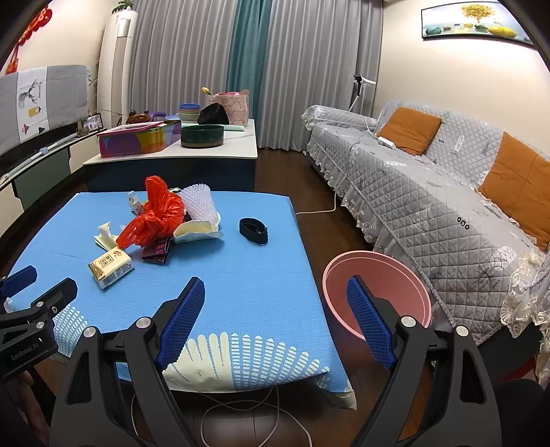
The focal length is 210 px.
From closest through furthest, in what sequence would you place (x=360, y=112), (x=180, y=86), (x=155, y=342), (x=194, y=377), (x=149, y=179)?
(x=155, y=342), (x=194, y=377), (x=149, y=179), (x=180, y=86), (x=360, y=112)

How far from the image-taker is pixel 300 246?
0.404m

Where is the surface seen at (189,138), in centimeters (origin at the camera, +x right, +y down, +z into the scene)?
(-25.6, -26.1, 55.9)

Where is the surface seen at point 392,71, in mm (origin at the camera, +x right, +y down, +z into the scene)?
(1257, -1662, 1546)

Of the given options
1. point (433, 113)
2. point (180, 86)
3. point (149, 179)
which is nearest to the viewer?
point (149, 179)

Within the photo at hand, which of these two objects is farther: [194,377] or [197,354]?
[197,354]

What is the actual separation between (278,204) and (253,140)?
1.093 feet

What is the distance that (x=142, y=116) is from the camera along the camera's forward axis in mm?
558

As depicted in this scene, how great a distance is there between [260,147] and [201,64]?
1.210 metres

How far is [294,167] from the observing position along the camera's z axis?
6.068 feet

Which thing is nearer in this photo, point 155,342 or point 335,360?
point 155,342

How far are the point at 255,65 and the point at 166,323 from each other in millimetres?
2376

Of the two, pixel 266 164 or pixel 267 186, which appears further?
pixel 266 164

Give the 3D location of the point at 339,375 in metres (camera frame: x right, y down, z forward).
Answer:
(0.081, 0.189, 0.210)

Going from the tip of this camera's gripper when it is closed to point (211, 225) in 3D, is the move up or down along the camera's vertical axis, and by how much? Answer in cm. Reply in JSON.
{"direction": "up", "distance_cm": 3.7}

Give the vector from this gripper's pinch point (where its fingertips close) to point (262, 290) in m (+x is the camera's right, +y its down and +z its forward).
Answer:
(-0.020, 0.060, 0.175)

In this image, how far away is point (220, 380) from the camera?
187mm

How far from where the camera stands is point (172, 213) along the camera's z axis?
314 millimetres

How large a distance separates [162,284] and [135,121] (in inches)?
24.34

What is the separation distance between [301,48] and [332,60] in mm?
381

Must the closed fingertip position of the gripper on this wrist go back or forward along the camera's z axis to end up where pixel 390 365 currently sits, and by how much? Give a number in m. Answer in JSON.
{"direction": "back", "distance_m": 0.072}

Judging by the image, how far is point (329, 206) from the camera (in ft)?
4.181

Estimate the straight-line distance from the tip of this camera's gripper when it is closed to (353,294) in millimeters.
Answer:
48

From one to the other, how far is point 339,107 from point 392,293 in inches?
91.46

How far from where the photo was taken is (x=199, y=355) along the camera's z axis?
0.202m

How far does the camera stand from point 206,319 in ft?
0.811

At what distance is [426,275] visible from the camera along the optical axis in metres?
0.509
